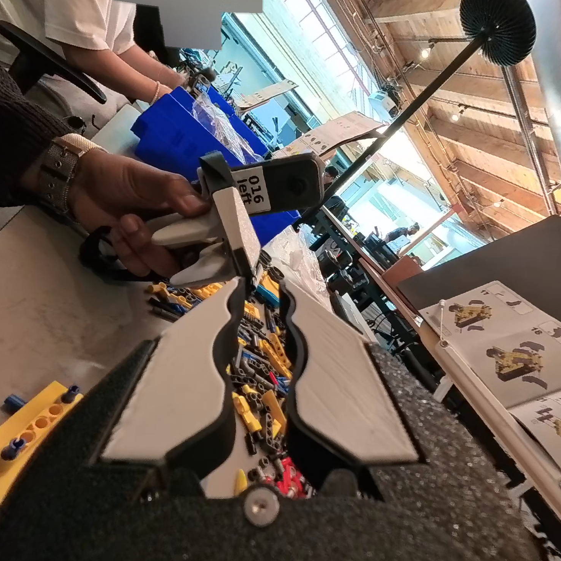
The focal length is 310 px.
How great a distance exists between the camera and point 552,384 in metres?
0.361

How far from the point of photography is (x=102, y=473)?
55 millimetres

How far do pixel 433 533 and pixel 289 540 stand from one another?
0.023 meters

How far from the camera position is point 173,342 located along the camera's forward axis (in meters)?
0.091

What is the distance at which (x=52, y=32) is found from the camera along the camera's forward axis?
2.531ft

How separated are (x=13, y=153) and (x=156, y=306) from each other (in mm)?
147

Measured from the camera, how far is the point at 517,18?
1449 mm

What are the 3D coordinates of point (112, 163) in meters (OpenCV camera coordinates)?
(-0.128, -0.086, 0.236)

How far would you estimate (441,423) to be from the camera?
0.227 feet

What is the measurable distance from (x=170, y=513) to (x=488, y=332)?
49.7cm

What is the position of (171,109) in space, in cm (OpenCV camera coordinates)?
(-15.9, -23.8, 45.9)

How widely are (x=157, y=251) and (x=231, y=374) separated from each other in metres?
0.124

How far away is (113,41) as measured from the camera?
0.932m

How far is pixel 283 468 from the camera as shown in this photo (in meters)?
0.227

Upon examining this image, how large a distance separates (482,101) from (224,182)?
19.604 feet

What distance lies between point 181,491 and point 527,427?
410 millimetres

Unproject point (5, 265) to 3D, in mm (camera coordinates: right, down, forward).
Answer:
(-173, -8, 186)

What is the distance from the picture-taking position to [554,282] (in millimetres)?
461
